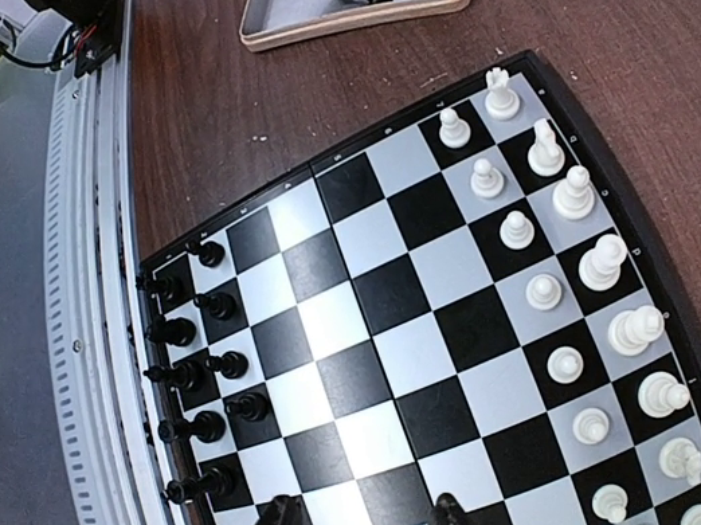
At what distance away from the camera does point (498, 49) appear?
24.4cm

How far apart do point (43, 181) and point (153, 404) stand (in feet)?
0.942

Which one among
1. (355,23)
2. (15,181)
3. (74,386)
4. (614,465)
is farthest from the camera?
(15,181)

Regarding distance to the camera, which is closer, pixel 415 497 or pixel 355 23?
pixel 415 497

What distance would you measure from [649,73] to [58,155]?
1.677 ft

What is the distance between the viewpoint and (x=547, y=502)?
6.67 inches

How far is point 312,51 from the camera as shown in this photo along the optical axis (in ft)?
0.972

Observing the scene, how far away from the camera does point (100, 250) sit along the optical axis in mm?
339

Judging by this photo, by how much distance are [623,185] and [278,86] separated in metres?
0.229

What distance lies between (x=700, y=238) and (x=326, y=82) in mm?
240

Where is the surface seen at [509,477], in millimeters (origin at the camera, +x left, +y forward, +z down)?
(-71, 179, 95)

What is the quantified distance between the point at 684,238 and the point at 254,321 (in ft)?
0.756

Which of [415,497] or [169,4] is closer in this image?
[415,497]

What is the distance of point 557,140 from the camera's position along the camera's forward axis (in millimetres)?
202

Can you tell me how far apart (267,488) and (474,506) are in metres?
0.108

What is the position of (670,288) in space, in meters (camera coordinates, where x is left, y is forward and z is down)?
(-0.151, 0.179, 0.011)

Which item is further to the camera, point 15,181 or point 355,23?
point 15,181

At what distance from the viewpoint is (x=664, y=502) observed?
0.486ft

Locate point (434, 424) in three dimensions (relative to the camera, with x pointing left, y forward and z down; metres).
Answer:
(-0.038, 0.197, 0.074)

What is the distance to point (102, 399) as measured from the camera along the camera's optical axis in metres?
0.301

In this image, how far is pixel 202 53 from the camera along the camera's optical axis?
34.4 cm

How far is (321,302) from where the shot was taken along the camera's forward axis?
0.232m

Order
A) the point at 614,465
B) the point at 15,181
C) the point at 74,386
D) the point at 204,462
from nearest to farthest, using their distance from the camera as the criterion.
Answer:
1. the point at 614,465
2. the point at 204,462
3. the point at 74,386
4. the point at 15,181
